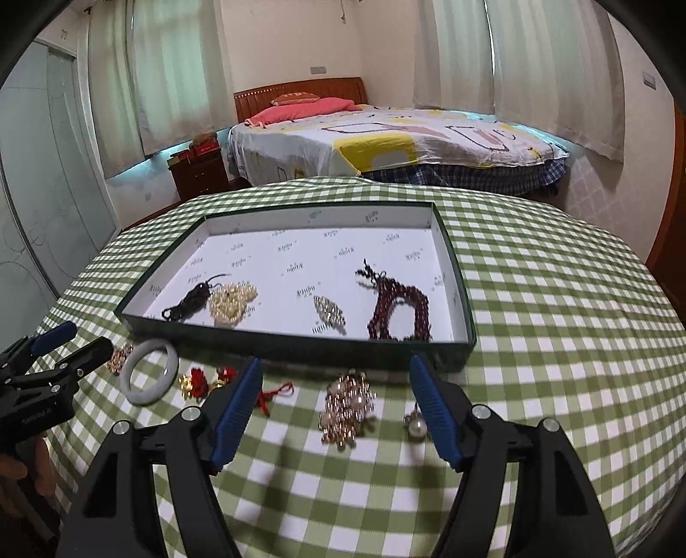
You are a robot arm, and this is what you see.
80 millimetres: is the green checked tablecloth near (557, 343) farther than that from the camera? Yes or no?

yes

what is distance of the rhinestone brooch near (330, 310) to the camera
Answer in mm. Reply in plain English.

From where the picture was taken, the rhinestone brooch near (330, 310) is about 210 millimetres away.

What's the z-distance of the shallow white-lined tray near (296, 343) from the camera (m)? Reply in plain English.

The shallow white-lined tray near (296, 343) appears at a camera distance of 0.167 metres.

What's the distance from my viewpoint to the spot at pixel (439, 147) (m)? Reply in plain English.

The camera sees the spot at pixel (439, 147) at a depth of 0.603 metres.

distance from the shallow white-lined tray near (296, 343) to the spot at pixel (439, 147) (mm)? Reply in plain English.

Measured in 3D, the distance from the shallow white-lined tray near (296, 343) to the spot at pixel (439, 147) is 695 millimetres.

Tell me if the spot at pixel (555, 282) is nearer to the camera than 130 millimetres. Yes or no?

no

